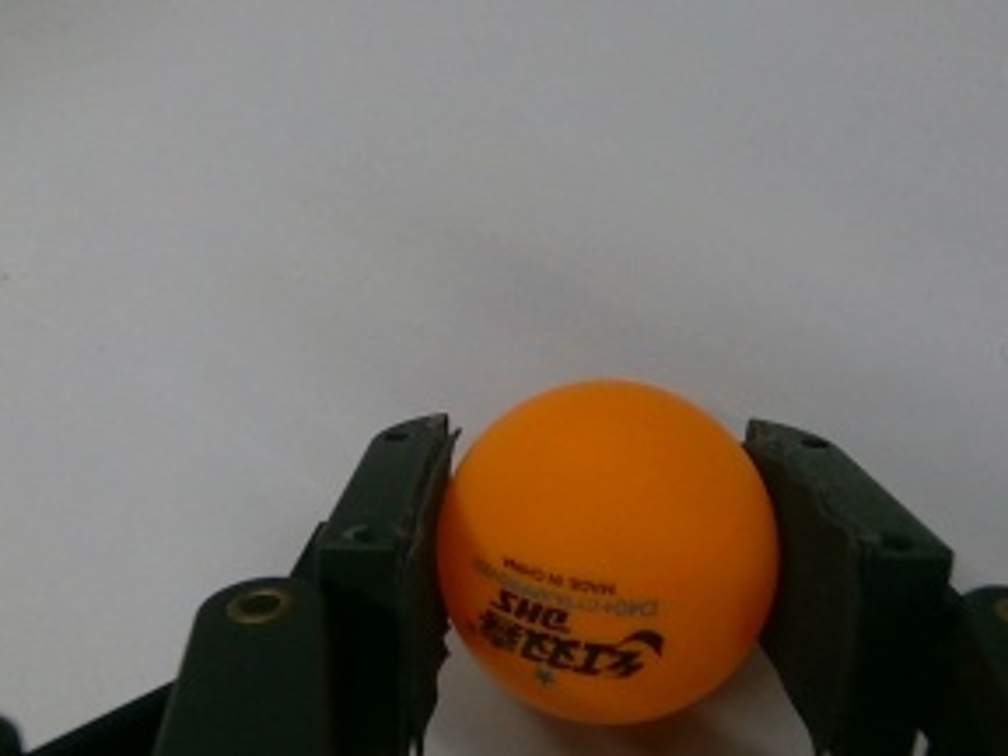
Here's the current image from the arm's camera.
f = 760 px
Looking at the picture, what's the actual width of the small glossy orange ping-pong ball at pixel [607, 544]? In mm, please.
Approx. 32 mm.
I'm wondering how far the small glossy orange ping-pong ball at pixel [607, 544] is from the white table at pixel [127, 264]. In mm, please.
Approx. 128 mm.
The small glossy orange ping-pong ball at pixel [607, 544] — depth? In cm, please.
Approx. 6.5 cm.
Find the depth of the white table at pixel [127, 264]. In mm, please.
Approx. 150 mm.
